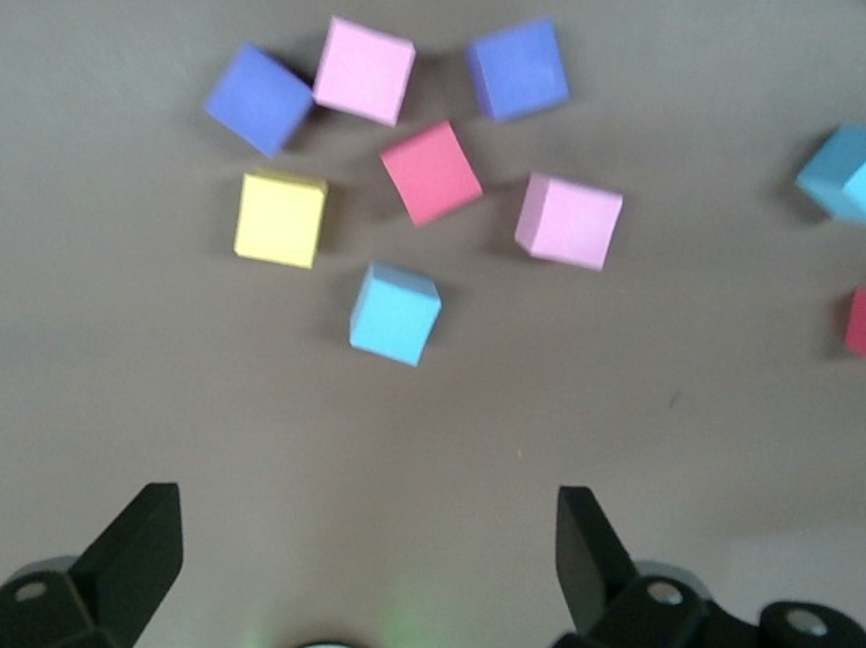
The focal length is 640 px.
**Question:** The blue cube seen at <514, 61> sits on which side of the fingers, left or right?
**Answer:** right

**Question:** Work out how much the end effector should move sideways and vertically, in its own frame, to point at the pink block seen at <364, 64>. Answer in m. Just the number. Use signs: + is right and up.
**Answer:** [-0.023, 0.195]

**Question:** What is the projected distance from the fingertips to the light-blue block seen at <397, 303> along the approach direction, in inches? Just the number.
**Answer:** 14.1

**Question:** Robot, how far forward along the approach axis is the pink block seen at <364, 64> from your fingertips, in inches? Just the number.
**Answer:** 12.8

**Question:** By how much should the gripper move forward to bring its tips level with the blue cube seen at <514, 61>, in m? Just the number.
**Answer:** 0.334

